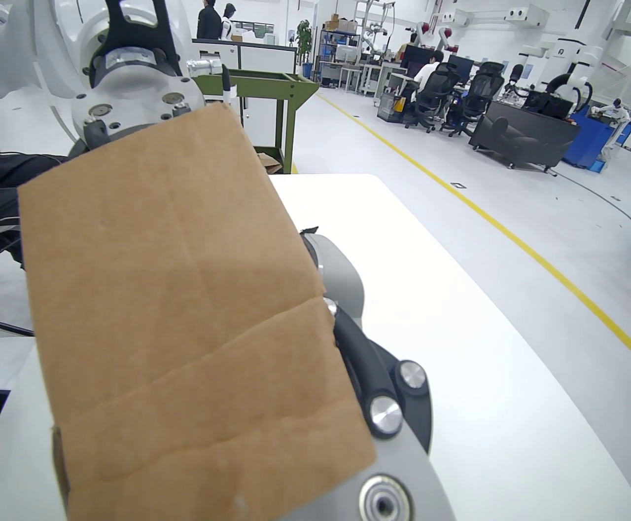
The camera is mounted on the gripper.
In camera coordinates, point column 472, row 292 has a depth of 35.1 cm.
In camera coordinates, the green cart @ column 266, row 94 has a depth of 79.5 cm.
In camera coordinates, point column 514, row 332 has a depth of 30.1 cm.
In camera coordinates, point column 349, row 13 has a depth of 510.4 cm.
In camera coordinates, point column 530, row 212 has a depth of 206.2 cm.
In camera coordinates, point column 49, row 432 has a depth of 19.7 cm.
